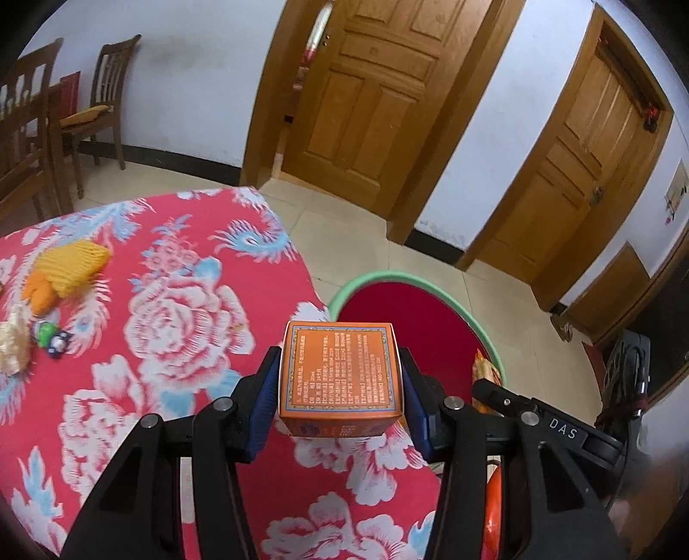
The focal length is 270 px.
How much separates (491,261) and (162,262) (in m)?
1.900

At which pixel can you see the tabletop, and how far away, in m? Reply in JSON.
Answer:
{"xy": [172, 344], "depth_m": 0.175}

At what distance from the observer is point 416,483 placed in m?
0.159

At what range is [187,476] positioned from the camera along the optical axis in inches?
4.55

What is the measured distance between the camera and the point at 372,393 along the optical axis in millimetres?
94

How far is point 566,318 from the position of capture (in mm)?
1484

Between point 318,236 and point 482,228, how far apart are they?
2.937 feet

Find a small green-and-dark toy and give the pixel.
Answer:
(51, 336)

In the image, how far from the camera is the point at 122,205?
254mm

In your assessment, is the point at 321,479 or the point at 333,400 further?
the point at 321,479

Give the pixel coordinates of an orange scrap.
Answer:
(38, 293)

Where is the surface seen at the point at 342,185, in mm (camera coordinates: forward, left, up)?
(1552, 0, 621)

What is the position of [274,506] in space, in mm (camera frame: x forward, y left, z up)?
(123, 44, -143)

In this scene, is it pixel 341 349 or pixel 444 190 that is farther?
pixel 444 190

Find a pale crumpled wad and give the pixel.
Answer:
(15, 344)

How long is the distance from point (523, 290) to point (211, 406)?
2.121 m

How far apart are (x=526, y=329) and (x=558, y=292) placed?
503 millimetres

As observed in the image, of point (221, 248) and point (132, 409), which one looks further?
point (221, 248)

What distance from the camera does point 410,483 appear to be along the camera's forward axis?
0.519 ft

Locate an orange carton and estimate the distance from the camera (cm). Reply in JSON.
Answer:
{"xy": [339, 372], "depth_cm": 9.8}

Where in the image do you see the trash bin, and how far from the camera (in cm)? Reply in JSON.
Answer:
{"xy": [488, 344], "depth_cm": 32.2}

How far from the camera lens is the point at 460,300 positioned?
4.216 ft

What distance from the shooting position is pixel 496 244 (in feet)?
5.117
